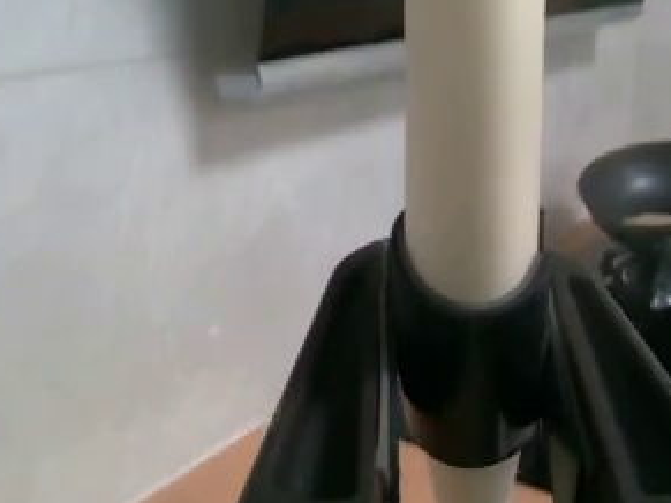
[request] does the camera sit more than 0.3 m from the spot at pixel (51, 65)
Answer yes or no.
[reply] Yes
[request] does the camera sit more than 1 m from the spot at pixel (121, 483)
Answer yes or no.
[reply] No
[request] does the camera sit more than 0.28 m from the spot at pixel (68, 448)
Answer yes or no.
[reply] Yes
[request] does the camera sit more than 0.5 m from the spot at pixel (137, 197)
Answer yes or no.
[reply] Yes
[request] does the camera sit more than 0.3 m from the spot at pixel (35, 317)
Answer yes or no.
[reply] Yes
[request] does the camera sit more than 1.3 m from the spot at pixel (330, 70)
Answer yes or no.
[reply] No
